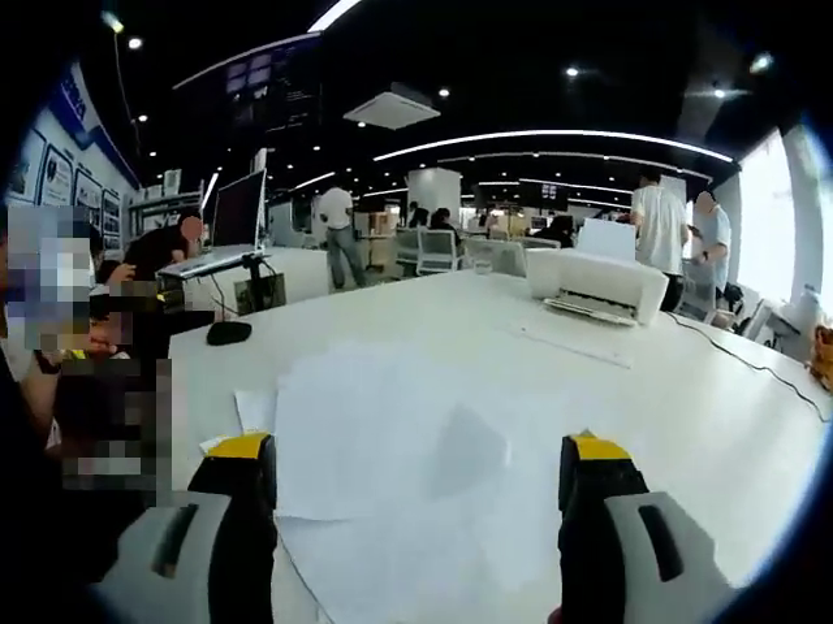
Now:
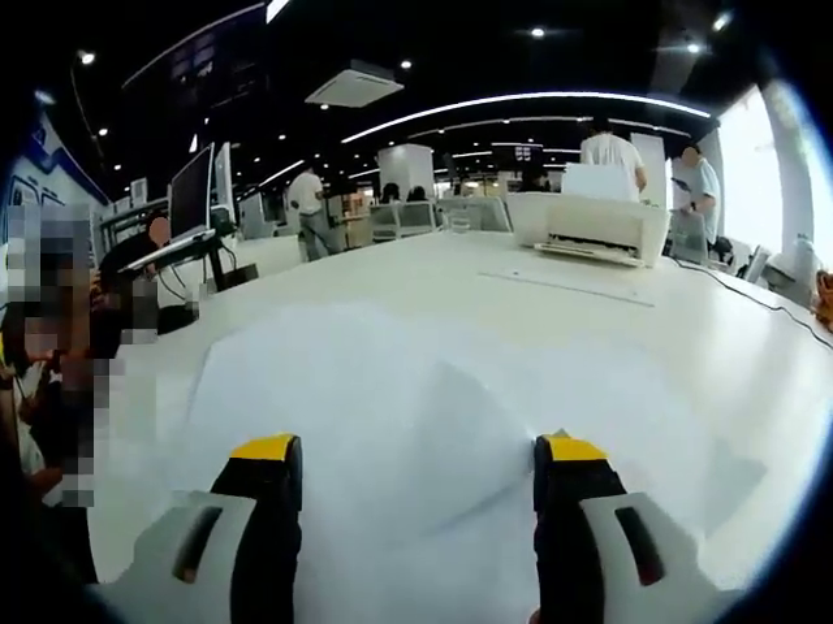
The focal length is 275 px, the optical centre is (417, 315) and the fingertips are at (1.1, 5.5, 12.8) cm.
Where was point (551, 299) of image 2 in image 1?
[546, 358]
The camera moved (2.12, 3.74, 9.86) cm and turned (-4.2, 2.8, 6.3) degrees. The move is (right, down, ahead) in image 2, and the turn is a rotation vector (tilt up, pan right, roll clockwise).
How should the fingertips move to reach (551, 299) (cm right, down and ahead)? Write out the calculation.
In image 1: (546, 358)
Lens distortion: too large to triangulate
Depth by eye ≈ 31.7 cm
Right of the camera ≈ 16.9 cm
Down from the camera ≈ -2.1 cm
From the fingertips = (right, down, depth) − fingertips = (16.9, -2.1, 31.7) − (1.1, 5.5, 12.8) = (15.8, -7.6, 18.9) cm
Would the fingertips close on that exact spot? no
